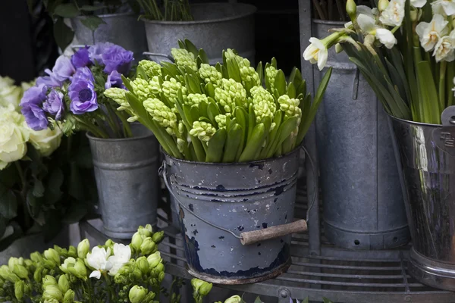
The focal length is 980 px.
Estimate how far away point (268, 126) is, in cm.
154.4
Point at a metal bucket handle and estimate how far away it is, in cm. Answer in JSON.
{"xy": [255, 233], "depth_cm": 160.4}
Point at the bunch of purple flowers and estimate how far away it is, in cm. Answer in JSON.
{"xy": [81, 92], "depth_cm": 173.0}
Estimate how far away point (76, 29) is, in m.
1.954
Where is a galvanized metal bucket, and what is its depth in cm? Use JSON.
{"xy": [356, 161], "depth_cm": 170.6}
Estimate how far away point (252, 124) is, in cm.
154.8
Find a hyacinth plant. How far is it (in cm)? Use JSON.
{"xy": [220, 107], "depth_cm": 156.6}
